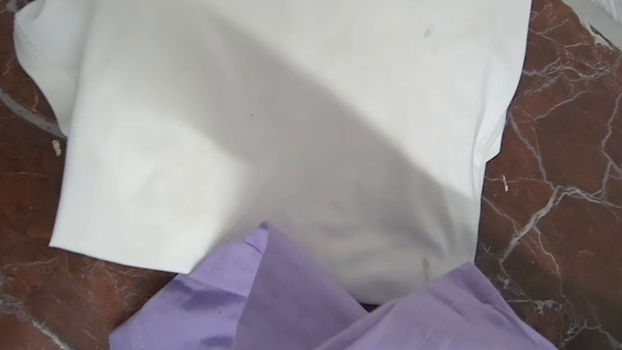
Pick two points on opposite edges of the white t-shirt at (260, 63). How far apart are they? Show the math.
Actual size: about 31.1 cm
Opposite edges: (28, 4), (504, 126)
Size in pixels = sqrt((504 - 28)^2 + (126 - 4)^2) = 491 px
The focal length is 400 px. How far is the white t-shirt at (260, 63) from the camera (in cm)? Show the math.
Depth = focal length * actual size / size in pixels = 400 * 31.1 / 491 = 25.3 cm
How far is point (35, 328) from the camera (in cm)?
23.0
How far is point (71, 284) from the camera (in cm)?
23.5
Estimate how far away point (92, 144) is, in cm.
20.3
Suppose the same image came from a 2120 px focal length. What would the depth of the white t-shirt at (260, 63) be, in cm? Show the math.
Depth = focal length * actual size / size in pixels = 2120 * 31.1 / 491 = 134.3 cm
